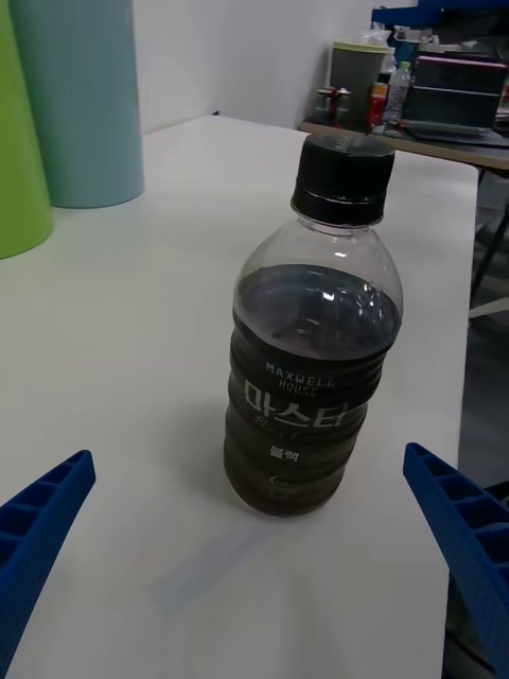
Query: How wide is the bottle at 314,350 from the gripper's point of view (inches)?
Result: 2.5 in
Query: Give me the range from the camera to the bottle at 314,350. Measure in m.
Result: 0.149 m
